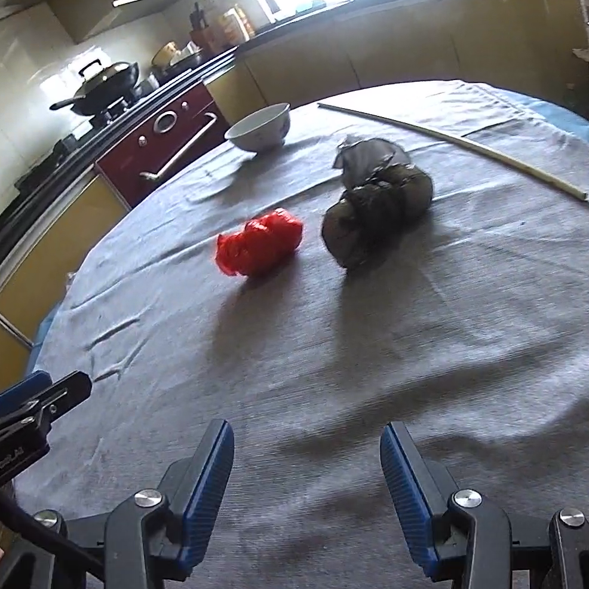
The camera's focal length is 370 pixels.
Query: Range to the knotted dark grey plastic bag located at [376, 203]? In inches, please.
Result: 10.3 in
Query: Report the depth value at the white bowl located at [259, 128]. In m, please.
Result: 0.496 m
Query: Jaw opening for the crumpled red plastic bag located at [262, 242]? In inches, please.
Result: 1.9 in
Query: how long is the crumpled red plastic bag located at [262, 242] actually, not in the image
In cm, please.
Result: 8.6 cm
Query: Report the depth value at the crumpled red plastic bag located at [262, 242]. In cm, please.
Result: 31.3 cm
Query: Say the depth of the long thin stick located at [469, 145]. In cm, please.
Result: 33.6 cm
